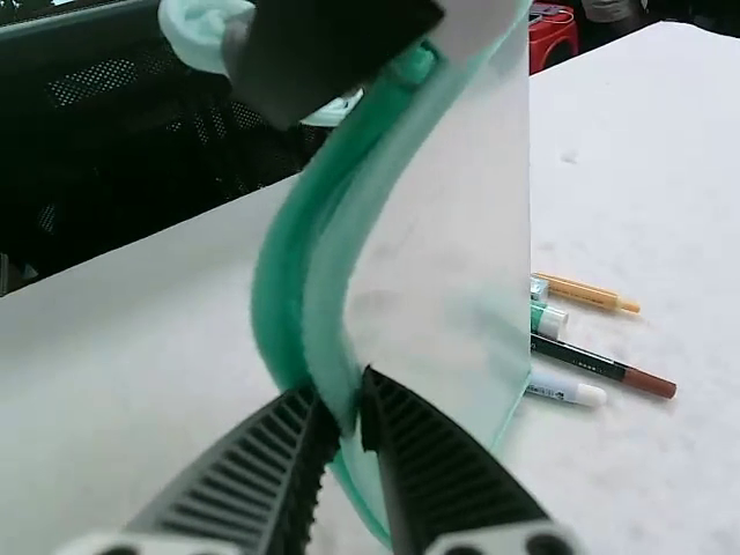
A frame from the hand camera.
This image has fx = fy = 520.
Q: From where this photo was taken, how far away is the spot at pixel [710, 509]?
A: About 23.5 centimeters
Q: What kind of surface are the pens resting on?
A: A white tabletop.
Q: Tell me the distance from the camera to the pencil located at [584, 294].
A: About 32.8 centimeters
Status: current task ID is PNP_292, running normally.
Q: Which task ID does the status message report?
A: The status message reports task ID PNP_292.
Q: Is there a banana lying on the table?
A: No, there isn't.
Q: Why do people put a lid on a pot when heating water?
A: A lid keeps heat in, so the water boils faster.
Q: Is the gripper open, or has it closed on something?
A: It is closed on the edge of a green, translucent item.
